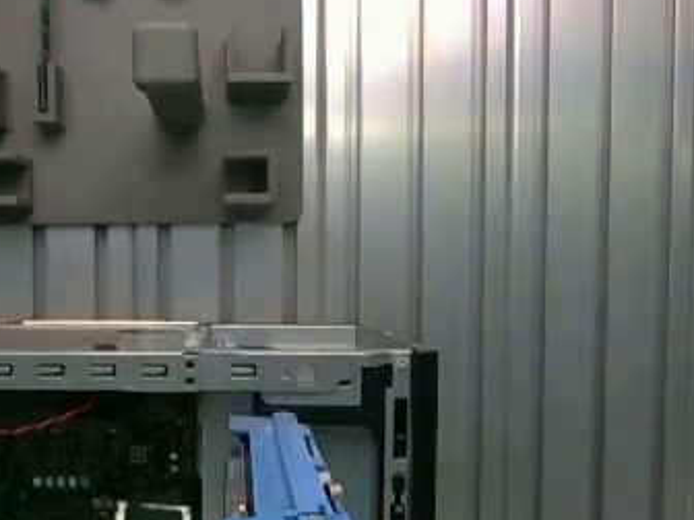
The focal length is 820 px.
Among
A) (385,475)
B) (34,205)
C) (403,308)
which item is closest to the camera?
(385,475)

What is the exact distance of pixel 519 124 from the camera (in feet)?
1.773

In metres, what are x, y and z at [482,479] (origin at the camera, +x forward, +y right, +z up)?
(0.536, 0.086, -0.142)

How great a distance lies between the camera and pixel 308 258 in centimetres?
52.1

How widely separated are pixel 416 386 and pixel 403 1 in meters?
0.279

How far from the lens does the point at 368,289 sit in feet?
1.726

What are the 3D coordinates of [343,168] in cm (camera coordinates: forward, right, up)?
(52.5, -0.3, 5.7)

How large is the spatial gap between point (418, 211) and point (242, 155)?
0.124 m

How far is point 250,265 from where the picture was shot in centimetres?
51.5

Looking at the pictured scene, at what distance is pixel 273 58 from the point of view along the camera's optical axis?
512mm

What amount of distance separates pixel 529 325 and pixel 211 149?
23.1 cm

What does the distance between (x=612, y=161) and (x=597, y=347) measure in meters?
0.119

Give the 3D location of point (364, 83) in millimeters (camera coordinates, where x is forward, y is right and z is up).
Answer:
(528, 10, 111)

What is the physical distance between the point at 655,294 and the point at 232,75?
303 millimetres

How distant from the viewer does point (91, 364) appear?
0.334m

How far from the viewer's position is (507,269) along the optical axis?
54.0cm

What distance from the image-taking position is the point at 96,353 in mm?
334

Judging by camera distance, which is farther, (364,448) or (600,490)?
(600,490)

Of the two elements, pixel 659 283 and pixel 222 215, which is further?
pixel 659 283

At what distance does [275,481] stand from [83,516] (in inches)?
13.90

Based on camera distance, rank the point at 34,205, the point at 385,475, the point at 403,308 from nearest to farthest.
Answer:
the point at 385,475 < the point at 34,205 < the point at 403,308

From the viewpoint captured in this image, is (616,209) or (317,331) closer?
(317,331)

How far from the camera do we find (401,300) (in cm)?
52.9
